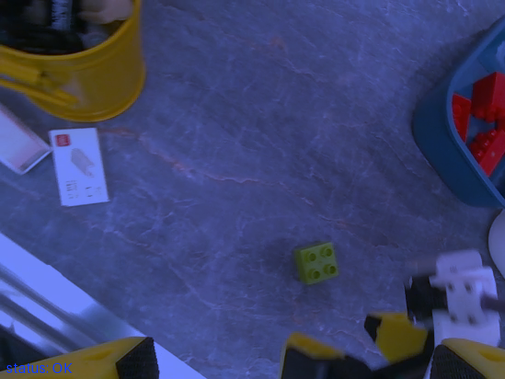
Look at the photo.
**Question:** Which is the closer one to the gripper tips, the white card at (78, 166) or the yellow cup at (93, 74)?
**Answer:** the yellow cup

